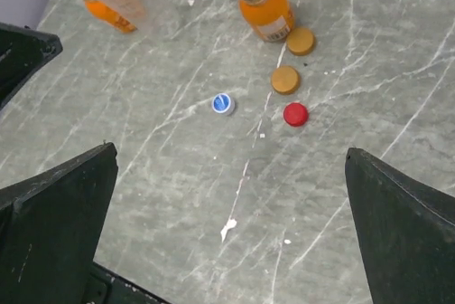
Tapping the red cap seen at (x=296, y=112) on its right edge sends it which way, toward the centre or away from the centre of the image?
[a] toward the centre
[b] away from the centre
-> a
Going from the top of the image toward the bottom, which do you get to later: the red cap seen at (x=296, y=112) or the orange bottle seen at (x=264, y=4)?
[a] the orange bottle
[b] the red cap
-> b
